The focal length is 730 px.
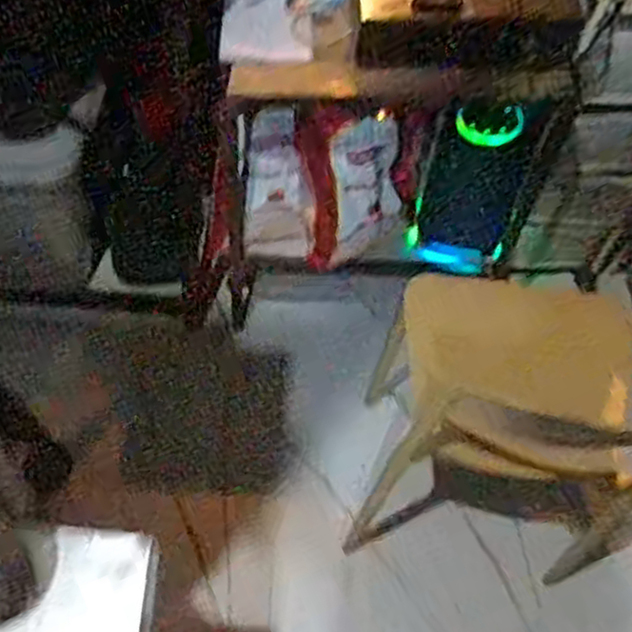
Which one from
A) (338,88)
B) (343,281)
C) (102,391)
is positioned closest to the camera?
(338,88)

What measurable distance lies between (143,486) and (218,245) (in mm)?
531

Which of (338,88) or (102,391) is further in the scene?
(102,391)

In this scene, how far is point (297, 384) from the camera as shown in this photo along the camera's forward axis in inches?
63.92

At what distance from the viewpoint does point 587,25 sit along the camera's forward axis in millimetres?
1455

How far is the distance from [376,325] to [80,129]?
74.8 cm

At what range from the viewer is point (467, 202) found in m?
1.594

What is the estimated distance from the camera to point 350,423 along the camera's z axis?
163.1 centimetres

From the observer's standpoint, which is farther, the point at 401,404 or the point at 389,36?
the point at 401,404

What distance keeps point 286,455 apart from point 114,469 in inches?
14.71

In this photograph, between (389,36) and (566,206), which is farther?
(566,206)

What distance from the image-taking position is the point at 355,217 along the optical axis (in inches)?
62.02

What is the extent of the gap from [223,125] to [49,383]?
615mm

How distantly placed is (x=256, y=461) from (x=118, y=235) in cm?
55.9

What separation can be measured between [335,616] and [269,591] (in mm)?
145

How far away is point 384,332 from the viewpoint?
65.42 inches

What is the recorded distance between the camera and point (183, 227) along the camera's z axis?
1.523 metres

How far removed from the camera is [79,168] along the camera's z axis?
1.421 metres

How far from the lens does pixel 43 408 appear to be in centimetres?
139.5

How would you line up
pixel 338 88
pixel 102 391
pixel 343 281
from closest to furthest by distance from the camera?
1. pixel 338 88
2. pixel 102 391
3. pixel 343 281

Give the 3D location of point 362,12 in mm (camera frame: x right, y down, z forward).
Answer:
(67, -508, 1323)

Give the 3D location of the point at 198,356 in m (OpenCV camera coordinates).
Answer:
(-0.263, 0.093, 1.573)

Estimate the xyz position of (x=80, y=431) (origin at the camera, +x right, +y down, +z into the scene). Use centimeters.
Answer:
(-48.2, 23.7, 141.7)
